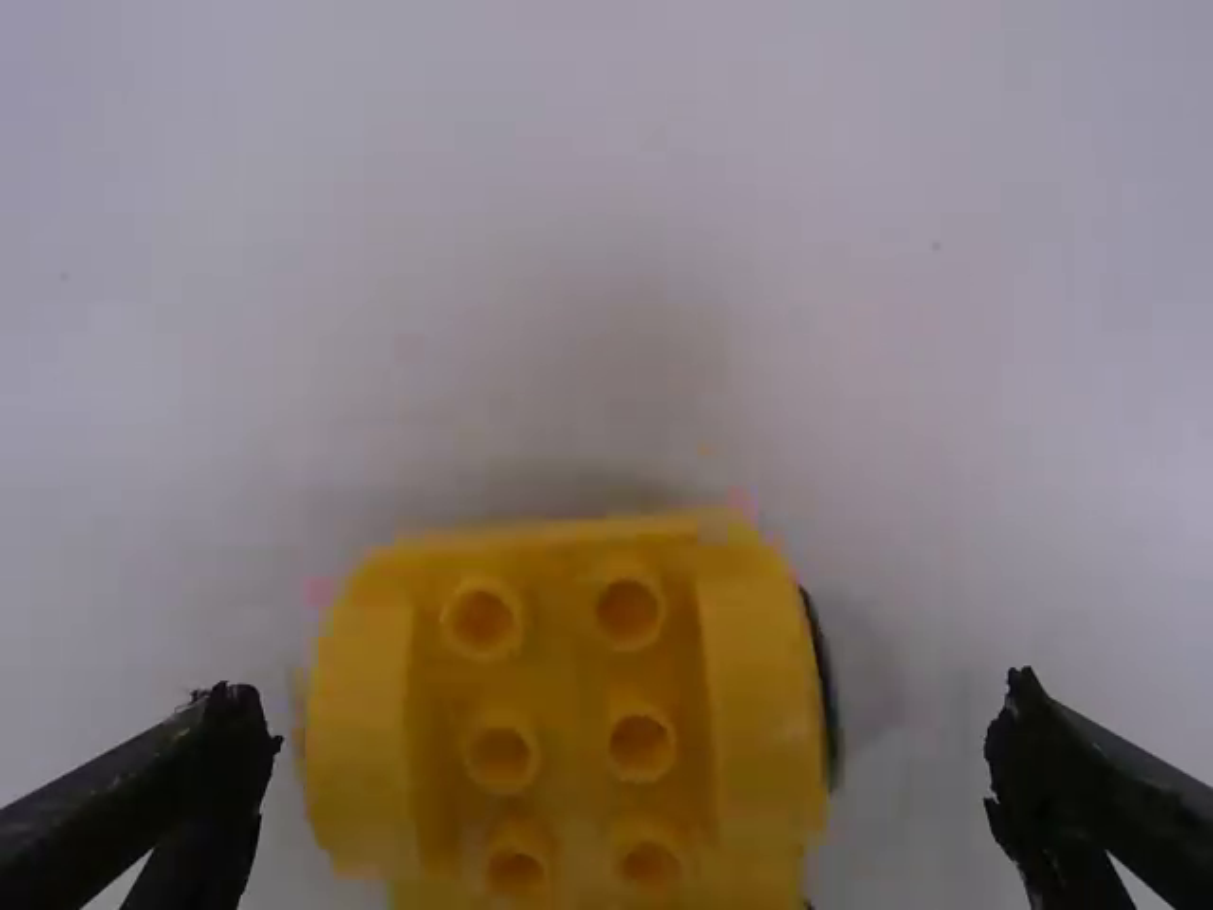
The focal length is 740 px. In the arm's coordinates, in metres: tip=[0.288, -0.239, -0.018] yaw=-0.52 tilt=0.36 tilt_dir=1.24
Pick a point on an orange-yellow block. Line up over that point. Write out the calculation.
Orange-yellow block: pixel (565, 711)
Going straight down, the gripper lands at: (626, 730)
Gap right in the picture ≈ -0.006 m
Gap up in the picture ≈ 0.008 m
Picture right, in the arm's axes = (cos(yaw), sin(yaw)) = (cos(-0.52), sin(-0.52)) = (0.868, -0.497)
Picture up, in the arm's axes = (-sin(yaw), cos(yaw)) = (0.497, 0.868)
Move = gap right × picture right + gap up × picture up = -0.006 × (0.868, -0.497) + 0.008 × (0.497, 0.868) = (-0.001, 0.010) m
New position = tip + move = (0.288, -0.239) + (-0.001, 0.010) = (0.287, -0.229) m
Length of the move = √((-0.001)² + 0.010²) = 0.010 m
Lined up already (within 0.02 m)? 0.010 < 0.02, so yes
